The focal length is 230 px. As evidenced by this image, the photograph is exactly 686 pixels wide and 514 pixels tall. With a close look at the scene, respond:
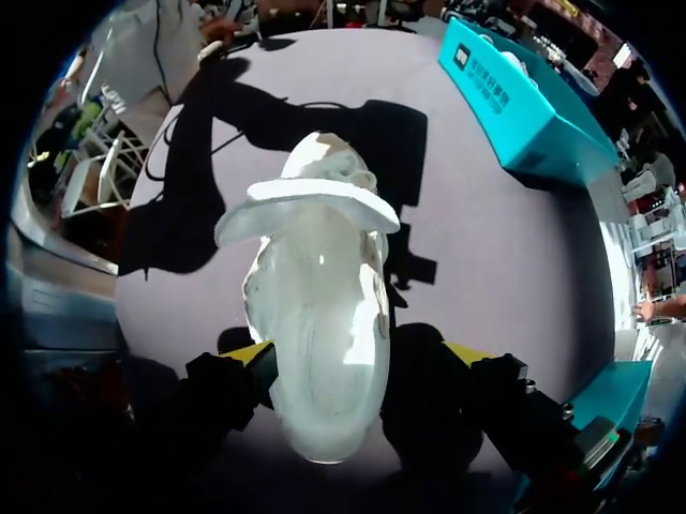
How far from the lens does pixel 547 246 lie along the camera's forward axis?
0.26 m

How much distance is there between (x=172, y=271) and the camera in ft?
0.72

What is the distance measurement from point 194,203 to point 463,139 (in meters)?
0.41

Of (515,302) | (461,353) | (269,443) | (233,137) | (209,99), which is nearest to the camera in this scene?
(461,353)

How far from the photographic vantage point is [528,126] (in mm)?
198

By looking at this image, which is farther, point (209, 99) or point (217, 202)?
point (209, 99)

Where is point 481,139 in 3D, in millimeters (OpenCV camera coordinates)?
(206, -206, 294)

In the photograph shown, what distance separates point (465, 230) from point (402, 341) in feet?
0.50

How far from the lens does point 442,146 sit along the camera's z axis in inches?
11.09

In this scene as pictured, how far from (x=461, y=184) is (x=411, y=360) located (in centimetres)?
22.8

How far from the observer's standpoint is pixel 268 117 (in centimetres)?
28.1

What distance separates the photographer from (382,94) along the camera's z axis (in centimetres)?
30.4

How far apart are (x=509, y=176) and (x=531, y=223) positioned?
0.08 m

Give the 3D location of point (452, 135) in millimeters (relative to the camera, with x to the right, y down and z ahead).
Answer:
(148, -200, 290)

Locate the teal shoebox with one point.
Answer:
(525,108)

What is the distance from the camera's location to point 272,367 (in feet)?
0.32

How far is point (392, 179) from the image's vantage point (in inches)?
10.32

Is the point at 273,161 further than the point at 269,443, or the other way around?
the point at 273,161
